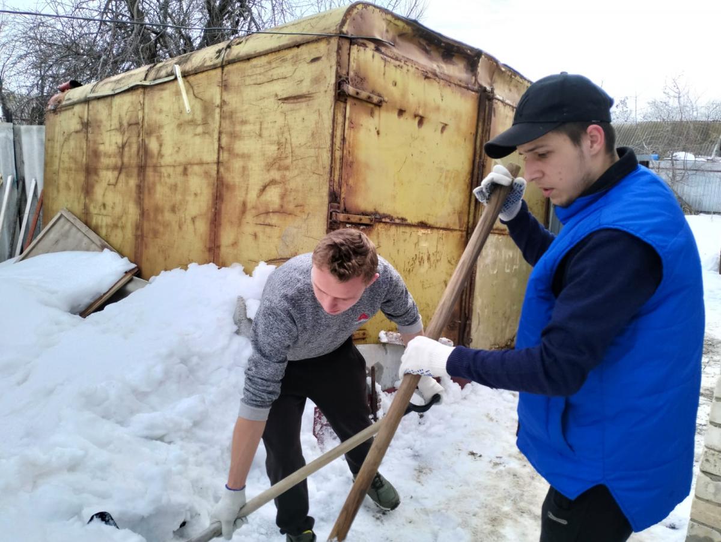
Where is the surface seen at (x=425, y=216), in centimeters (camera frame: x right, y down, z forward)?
(54, -46, 393)

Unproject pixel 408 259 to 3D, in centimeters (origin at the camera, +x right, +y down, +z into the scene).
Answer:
(39, -9, 383)

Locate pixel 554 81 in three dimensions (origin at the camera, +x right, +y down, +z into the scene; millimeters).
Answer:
(552, -538, 1325)

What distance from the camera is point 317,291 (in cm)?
184

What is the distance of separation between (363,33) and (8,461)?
10.5 feet

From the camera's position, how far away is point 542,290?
1353 mm

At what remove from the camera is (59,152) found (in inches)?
252

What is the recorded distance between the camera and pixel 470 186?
14.1ft

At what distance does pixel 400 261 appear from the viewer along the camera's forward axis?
377 cm

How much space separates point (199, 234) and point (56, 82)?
8365 mm

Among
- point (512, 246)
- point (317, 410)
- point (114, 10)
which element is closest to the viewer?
point (317, 410)

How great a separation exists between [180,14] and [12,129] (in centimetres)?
412

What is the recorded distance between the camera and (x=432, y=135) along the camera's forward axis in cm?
387

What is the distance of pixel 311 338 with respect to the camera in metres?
2.10

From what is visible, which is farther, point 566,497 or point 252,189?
point 252,189

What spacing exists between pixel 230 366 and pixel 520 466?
2.15 metres

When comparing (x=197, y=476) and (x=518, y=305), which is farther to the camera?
(x=518, y=305)

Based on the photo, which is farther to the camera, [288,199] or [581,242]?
[288,199]

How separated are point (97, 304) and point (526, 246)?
4.18m

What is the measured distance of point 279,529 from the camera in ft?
8.26

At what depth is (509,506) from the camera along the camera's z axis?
9.26ft

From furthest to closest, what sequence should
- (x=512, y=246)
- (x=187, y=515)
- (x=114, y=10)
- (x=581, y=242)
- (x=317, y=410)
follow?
(x=114, y=10) → (x=512, y=246) → (x=317, y=410) → (x=187, y=515) → (x=581, y=242)

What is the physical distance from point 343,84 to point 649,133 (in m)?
20.8
